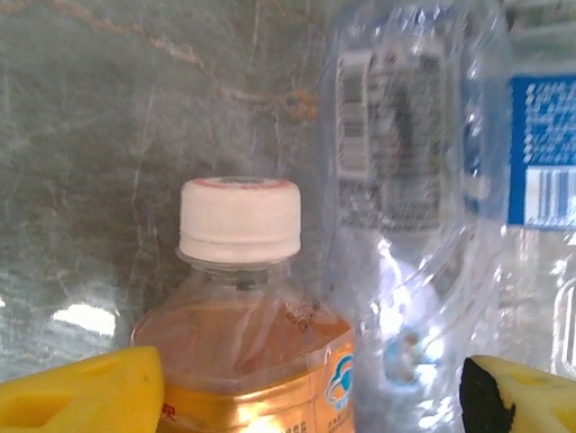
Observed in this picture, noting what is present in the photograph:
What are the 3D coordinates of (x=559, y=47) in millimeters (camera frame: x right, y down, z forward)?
(78, -48, 123)

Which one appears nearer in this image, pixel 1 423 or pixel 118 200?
pixel 1 423

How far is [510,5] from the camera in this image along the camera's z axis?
0.445 ft

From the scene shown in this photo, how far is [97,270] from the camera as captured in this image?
0.426 feet

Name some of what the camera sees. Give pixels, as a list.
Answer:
- crumpled clear bottle (408, 282)

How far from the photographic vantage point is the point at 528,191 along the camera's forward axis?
0.413 feet

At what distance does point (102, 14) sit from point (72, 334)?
0.295 ft

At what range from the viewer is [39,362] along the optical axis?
0.129 metres

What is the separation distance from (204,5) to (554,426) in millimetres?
126

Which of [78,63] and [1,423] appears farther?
[78,63]

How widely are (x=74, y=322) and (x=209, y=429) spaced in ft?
0.213

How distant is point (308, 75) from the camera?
14.2cm

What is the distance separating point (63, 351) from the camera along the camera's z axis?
13.1 centimetres

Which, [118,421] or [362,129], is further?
[362,129]

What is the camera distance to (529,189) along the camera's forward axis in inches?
4.95

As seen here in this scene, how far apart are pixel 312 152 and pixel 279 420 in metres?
0.087

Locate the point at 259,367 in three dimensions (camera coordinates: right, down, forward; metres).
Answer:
(-0.006, 0.031, 0.091)

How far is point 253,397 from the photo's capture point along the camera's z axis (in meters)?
0.086
